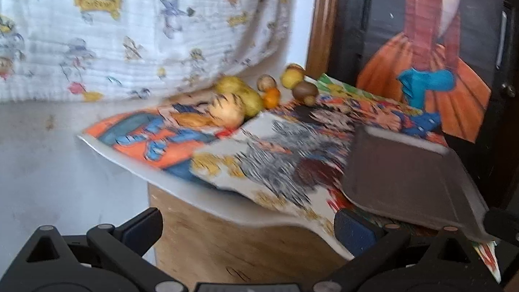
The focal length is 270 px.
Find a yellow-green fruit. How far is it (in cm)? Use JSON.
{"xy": [227, 83], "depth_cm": 48.2}
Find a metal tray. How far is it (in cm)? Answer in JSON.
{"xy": [402, 177], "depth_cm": 31.6}
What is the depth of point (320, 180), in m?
0.265
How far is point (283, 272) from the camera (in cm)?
38.3
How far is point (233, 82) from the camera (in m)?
0.484
